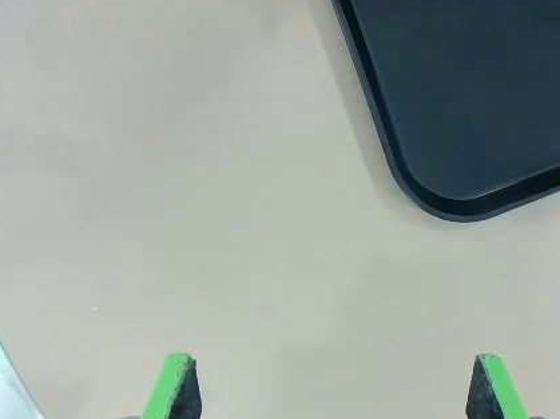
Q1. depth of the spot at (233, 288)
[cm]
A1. 34 centimetres

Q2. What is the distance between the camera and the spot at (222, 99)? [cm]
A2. 32 centimetres

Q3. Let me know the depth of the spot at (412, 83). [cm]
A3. 31 centimetres

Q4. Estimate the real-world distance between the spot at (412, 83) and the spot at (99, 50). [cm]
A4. 21 centimetres

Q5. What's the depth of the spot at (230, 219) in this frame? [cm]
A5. 33 centimetres

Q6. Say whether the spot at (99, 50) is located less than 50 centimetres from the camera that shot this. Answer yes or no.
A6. Yes

